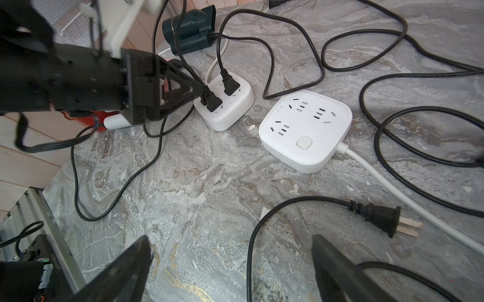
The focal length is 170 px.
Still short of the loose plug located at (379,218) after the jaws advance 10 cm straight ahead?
No
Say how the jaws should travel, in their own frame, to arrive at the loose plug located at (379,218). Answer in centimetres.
Right by 14.2 cm, down by 4.1 cm, forward by 5.7 cm
